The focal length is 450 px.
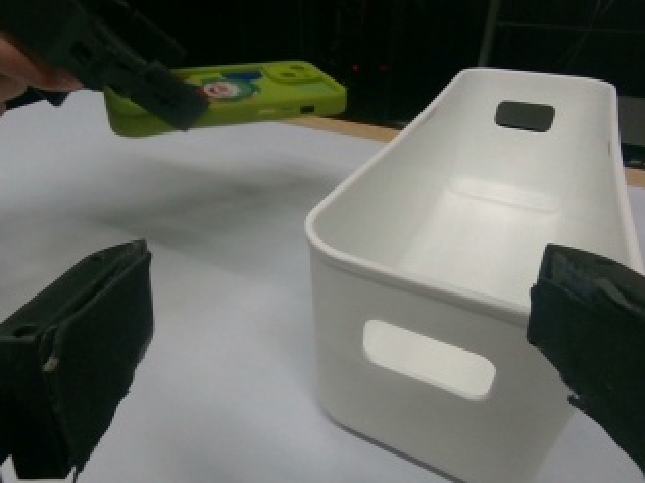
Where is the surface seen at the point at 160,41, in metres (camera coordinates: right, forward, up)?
(-0.108, 0.286, 0.133)

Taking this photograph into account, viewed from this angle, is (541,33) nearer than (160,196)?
No

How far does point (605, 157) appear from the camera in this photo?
22.4 centimetres

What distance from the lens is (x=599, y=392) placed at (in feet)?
0.247

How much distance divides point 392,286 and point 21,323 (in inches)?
3.68

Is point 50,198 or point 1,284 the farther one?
point 50,198

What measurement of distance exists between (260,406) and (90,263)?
0.142m

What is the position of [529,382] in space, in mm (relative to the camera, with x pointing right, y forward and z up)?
(57, 126, -39)

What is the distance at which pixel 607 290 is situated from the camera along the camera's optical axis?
0.240ft

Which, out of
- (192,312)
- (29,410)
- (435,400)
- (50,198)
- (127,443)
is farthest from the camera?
(50,198)

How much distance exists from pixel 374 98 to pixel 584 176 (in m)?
1.864

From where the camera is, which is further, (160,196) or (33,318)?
(160,196)

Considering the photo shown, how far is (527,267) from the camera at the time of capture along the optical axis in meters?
0.288

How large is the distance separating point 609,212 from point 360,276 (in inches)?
4.73

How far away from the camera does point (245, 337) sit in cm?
23.4

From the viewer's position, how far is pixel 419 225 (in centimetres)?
31.0

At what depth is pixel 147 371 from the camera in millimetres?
215

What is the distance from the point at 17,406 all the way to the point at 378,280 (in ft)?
0.305

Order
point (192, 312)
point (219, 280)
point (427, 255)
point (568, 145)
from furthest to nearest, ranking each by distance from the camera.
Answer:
point (568, 145) > point (427, 255) > point (219, 280) > point (192, 312)

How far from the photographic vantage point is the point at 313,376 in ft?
0.702

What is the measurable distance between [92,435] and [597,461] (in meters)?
0.196

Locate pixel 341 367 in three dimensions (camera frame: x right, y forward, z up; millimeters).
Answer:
(7, 163, -46)

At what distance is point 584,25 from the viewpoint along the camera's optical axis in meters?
1.538
